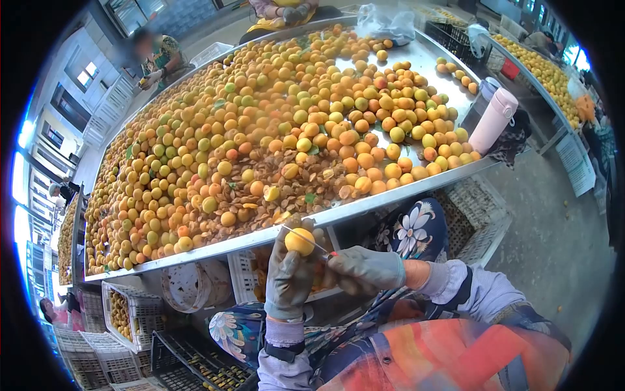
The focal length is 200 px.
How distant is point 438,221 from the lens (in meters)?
0.35

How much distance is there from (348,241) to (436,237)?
47.2cm

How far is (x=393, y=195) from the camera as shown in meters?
0.38

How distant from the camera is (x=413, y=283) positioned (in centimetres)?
26.4

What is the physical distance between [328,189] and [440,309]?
33.6 centimetres

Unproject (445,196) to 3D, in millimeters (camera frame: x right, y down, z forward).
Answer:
(576, -23, 773)

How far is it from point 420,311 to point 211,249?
46.9 centimetres

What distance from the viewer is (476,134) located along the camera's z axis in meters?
0.37

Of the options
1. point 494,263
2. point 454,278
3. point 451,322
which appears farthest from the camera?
point 494,263

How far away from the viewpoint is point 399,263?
25.8cm

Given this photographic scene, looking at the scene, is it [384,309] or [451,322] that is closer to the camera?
[451,322]

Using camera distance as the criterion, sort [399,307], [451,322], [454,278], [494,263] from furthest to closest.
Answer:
[494,263] → [399,307] → [454,278] → [451,322]

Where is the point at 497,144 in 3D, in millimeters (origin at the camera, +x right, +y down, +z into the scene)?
(506, -162, 375)

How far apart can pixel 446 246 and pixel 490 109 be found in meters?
0.33

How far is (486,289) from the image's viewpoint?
0.21 metres

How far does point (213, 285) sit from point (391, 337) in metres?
0.79

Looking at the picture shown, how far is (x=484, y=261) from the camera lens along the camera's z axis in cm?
45.6

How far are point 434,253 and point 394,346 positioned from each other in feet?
0.66

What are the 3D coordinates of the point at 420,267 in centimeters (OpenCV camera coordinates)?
(15.5, 9.9, 26.3)

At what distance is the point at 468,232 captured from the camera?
728 millimetres

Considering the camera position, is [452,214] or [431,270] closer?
[431,270]

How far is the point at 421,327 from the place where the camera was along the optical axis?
0.24 metres

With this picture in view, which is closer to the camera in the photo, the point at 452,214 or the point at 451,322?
the point at 451,322
